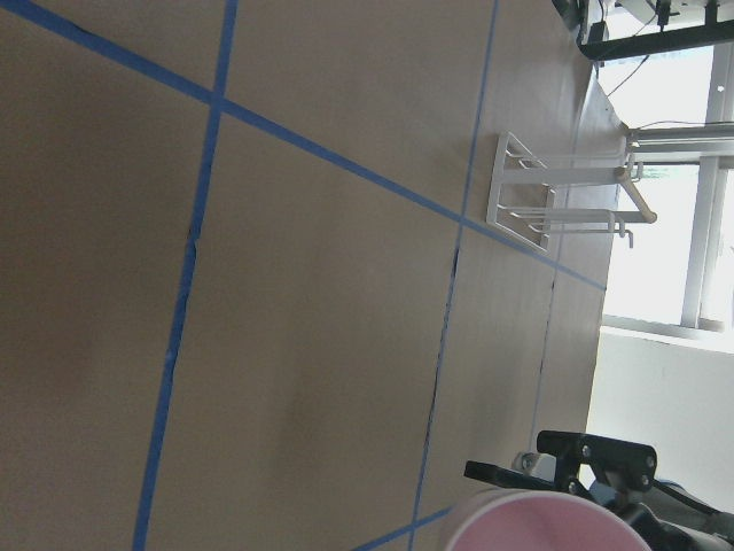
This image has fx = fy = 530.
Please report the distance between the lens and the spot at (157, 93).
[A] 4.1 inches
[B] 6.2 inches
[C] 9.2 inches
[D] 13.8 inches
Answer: [D] 13.8 inches
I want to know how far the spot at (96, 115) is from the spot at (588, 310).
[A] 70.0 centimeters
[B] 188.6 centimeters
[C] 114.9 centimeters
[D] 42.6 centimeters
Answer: [C] 114.9 centimeters
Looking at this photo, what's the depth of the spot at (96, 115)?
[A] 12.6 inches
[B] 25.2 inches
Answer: [A] 12.6 inches
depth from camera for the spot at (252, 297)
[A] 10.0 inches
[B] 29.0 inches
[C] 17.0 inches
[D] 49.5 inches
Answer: [C] 17.0 inches
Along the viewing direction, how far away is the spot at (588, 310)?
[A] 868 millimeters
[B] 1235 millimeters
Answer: [B] 1235 millimeters
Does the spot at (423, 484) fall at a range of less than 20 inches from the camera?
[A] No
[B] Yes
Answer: [A] No
